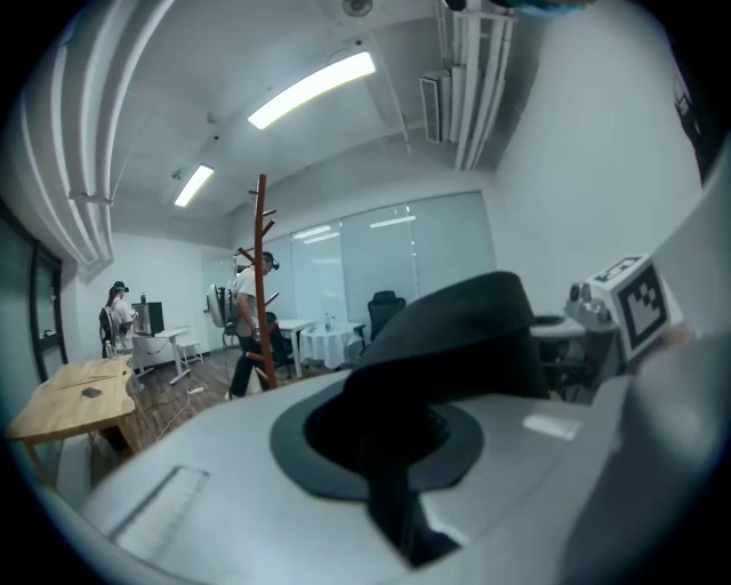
Can you tell me whether the thin pole at 259,282 or the cloth at 331,345 is closer to the camera? Answer: The thin pole
Find the distance between the spot at 231,223 and the camera. Answer: 3.87 metres
Of the spot at 416,286 and the spot at 240,241, which is a longer way from the camera? Answer: The spot at 240,241
At what distance from the camera does the spot at 234,259 appear? Answer: 3.95 metres
Give me the depth of the spot at 396,248. Answer: 2.52 metres
